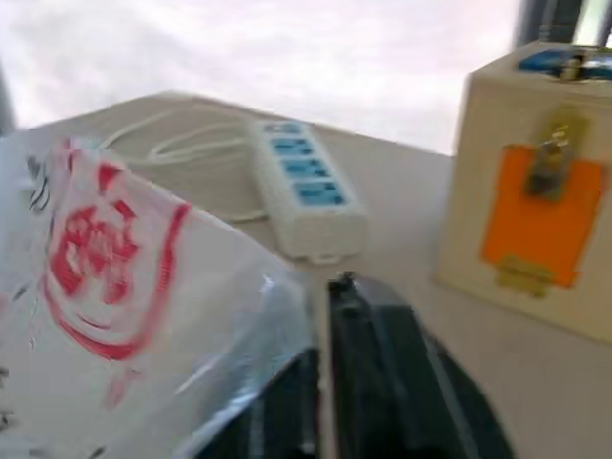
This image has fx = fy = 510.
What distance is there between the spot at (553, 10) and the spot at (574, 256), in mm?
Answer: 391 mm
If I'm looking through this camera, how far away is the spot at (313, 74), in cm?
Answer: 74.5 cm
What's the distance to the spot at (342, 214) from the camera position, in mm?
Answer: 328 mm
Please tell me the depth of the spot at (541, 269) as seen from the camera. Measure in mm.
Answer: 285 mm
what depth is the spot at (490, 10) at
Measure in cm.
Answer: 59.1 cm
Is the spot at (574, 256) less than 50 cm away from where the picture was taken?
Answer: yes
